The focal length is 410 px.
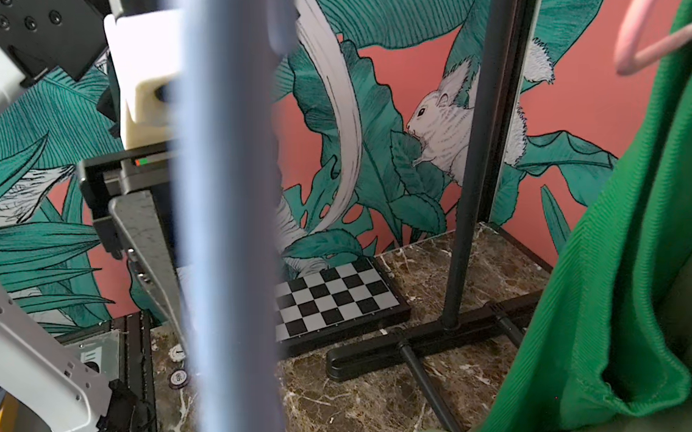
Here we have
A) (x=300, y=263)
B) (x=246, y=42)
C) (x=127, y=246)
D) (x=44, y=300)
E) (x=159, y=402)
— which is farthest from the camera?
(x=300, y=263)

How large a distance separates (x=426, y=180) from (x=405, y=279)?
0.197 metres

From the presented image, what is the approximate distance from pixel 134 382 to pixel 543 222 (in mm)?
760

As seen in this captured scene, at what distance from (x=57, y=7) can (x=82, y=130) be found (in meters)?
0.432

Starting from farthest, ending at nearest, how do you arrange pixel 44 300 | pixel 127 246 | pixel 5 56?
1. pixel 44 300
2. pixel 5 56
3. pixel 127 246

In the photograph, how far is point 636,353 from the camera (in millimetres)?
226

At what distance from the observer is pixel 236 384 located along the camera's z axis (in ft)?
0.184

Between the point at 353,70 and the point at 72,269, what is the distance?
564 mm

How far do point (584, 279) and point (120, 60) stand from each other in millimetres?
228

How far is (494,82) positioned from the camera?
46.9cm

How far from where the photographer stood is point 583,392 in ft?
0.816

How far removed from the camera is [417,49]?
73.2cm

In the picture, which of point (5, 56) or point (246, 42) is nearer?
point (246, 42)

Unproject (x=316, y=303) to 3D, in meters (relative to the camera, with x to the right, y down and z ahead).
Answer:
(-0.053, 0.143, 0.699)

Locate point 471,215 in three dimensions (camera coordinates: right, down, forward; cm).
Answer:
(14.4, 0.4, 54.0)

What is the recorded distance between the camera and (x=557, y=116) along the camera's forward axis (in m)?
0.763

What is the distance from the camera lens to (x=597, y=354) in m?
0.223

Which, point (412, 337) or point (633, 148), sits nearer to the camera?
point (633, 148)

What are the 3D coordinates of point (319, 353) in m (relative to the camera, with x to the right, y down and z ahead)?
(-0.045, 0.209, 0.647)

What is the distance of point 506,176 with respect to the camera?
0.881 m

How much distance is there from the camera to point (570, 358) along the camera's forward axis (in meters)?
0.261

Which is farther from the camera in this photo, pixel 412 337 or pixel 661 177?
pixel 412 337

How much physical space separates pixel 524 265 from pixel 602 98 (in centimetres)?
26.4
